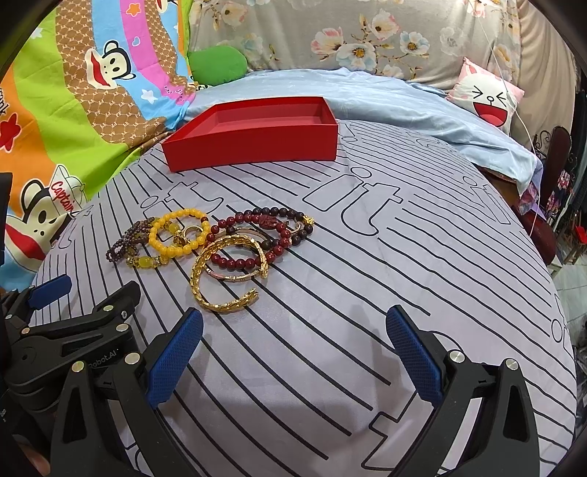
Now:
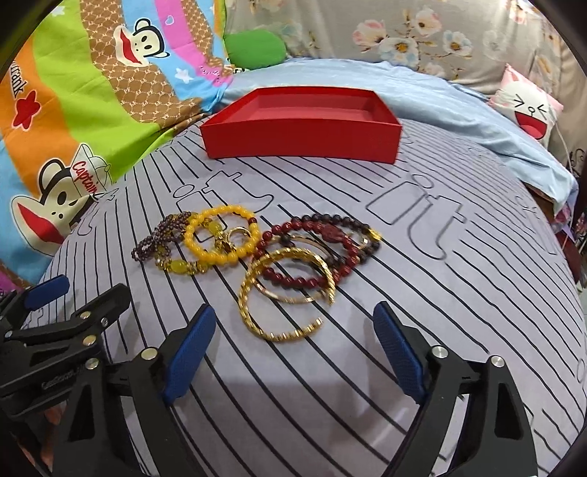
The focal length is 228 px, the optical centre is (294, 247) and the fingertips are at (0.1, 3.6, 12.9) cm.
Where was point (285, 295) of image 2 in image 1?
[229, 276]
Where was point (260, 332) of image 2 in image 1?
[207, 305]
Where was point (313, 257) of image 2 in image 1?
[249, 241]
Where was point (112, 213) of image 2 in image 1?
[88, 226]
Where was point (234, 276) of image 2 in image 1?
[189, 264]
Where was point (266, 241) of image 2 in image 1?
[214, 234]
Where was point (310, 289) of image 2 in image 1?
[250, 268]
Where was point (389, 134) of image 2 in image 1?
[327, 134]
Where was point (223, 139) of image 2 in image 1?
[182, 154]
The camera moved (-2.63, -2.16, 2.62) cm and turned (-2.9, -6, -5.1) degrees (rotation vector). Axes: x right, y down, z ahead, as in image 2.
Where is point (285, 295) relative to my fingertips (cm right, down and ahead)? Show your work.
Match in image 1: (229, 276)
Lens distortion: small
Corrected for the turn = (229, 276) rotated by (2.9, 6, 5.1) degrees = (253, 259)
Parallax in y = 259 - 295 = -36 px
Pixels from centre = 259 - 247 = 12 px
Depth = (focal length * move down - pixels from centre * move ahead) / parallax = (228 * (-2.16) - 12 * 2.62) / (-36) = (-492.48 - 31.44) / (-36) = -523.92 / (-36) = 14.6 cm
Right of the camera = (x - centre x) * depth / focal length = (285 - 294) * 14.6 / 228 = -0.6 cm
Down from the camera = (y - centre y) * depth / focal length = (295 - 247) * 14.6 / 228 = 3.1 cm
From the fingertips = (right, down, depth) - fingertips = (-0.6, 3.1, 14.6) - (0.1, 3.6, 12.9) = (-0.7, -0.5, 1.7) cm
Between the fingers? no
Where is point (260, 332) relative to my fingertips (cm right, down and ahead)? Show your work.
Match in image 1: (207, 305)
Lens distortion: small
Corrected for the turn = (207, 305) rotated by (2.9, 6, 5.1) degrees = (230, 285)
Parallax in y = 285 - 332 = -47 px
Pixels from centre = 285 - 247 = 38 px
Depth = (focal length * move down - pixels from centre * move ahead) / parallax = (228 * (-2.16) - 38 * 2.62) / (-47) = (-492.48 - 99.56) / (-47) = -592.04 / (-47) = 12.6 cm
Right of the camera ≈ -2.0 cm
Down from the camera ≈ 5.0 cm
From the fingertips = (right, down, depth) - fingertips = (-2.0, 5.0, 12.6) - (0.1, 3.6, 12.9) = (-2.1, 1.4, -0.3) cm
Between the fingers? maybe
